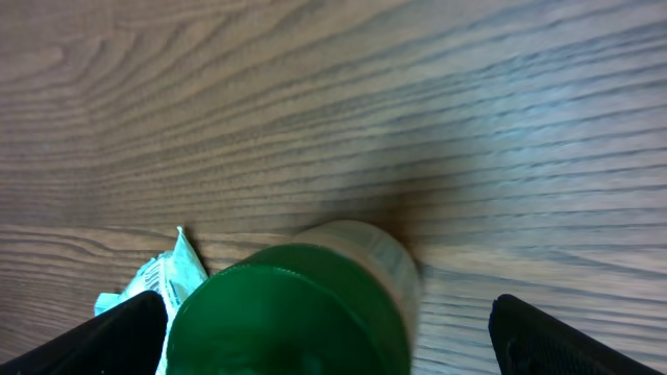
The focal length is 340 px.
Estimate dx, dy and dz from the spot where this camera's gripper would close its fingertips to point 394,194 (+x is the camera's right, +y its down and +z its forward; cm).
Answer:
(3.0, -3.1, 6.1)

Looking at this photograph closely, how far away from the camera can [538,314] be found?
7.7 centimetres

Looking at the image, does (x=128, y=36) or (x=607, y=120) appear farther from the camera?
(x=128, y=36)

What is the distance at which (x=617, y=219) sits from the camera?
12.9 centimetres

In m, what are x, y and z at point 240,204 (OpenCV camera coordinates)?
(-0.049, 0.010, 0.182)

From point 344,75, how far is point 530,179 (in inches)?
3.71

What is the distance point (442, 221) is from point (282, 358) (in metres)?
0.10

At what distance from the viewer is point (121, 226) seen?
0.21 m

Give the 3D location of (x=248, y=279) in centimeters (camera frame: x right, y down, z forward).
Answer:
(-2.0, 2.3, 8.2)

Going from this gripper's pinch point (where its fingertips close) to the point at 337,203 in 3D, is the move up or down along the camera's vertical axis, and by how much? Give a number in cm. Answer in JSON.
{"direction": "up", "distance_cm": 2.6}

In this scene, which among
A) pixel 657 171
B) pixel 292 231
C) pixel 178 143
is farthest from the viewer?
pixel 178 143

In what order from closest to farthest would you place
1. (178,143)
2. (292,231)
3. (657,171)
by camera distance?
1. (657,171)
2. (292,231)
3. (178,143)

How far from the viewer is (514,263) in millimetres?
141

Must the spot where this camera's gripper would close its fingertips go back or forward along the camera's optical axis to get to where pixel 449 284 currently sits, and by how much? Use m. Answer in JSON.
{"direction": "forward", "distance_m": 0.055}

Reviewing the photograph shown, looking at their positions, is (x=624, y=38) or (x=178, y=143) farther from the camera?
(x=178, y=143)

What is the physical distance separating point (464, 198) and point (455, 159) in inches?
0.68

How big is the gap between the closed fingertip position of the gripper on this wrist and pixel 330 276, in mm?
15

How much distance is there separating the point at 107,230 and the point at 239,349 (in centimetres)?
18.3

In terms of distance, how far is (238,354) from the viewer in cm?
7.8

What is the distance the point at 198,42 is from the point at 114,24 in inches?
2.62

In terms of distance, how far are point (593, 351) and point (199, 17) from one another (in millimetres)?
215

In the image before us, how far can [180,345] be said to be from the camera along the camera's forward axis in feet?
0.27

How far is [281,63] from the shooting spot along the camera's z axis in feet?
0.57

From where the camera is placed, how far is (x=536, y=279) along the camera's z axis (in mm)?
138

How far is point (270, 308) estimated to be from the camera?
7.9cm

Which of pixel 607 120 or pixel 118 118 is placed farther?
pixel 118 118

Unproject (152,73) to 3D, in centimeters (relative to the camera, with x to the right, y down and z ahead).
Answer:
(-10.6, -6.7, 19.9)
